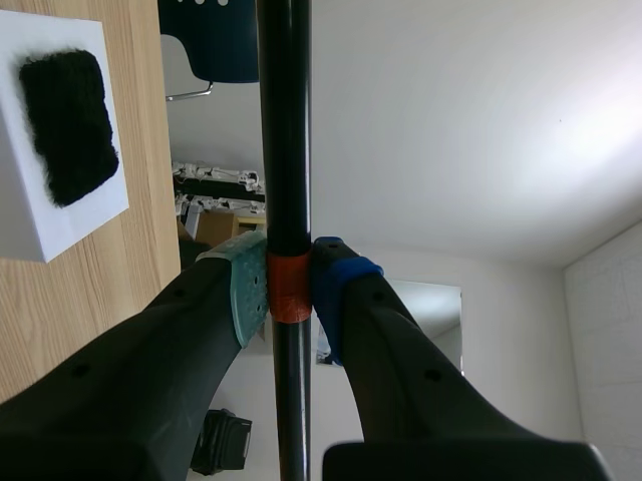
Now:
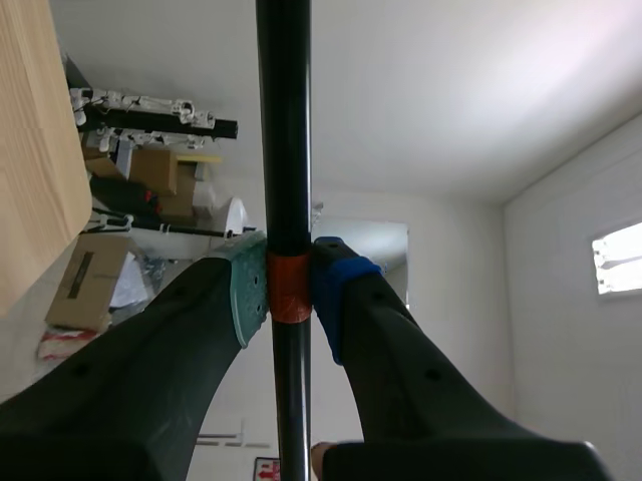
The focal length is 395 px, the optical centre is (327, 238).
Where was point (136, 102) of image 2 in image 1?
[209, 173]
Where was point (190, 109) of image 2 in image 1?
[254, 179]
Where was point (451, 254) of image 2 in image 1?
[509, 319]
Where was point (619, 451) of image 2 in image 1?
out of view
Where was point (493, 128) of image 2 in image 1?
[547, 194]
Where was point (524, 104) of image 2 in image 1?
[579, 171]
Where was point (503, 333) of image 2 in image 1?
[570, 408]
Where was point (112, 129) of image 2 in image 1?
[185, 196]
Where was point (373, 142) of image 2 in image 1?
[425, 207]
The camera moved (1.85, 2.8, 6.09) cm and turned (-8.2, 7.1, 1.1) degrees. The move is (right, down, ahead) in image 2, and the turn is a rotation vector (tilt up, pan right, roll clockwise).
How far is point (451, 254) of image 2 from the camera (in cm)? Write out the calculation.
Same point in image 1: (509, 319)
Lens distortion: small
Corrected for the turn = (509, 319) rotated by (8.2, -7.1, -1.1) degrees = (451, 256)
Disparity in y = 256 - 254 = 2 px, too small to triangulate
Estimated depth ≈ 288.9 cm
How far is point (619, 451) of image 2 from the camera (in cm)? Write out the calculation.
Same point in image 1: out of view, so can't triangulate
Estimated depth ≈ 179.7 cm
